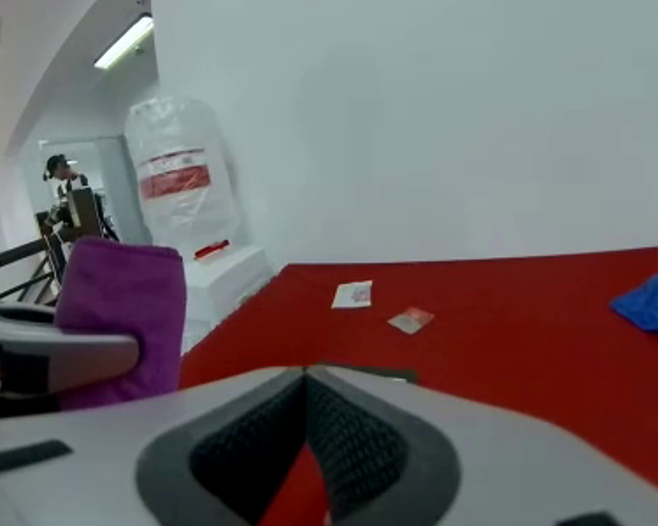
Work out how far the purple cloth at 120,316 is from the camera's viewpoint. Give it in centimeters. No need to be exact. approx. 13cm
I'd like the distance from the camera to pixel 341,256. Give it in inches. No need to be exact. approx. 31in
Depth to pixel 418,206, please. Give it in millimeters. approx. 678mm
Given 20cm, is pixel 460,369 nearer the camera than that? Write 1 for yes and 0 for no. 0
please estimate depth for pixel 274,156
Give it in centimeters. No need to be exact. approx. 74cm
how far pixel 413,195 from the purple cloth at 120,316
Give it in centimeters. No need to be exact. approx. 68cm
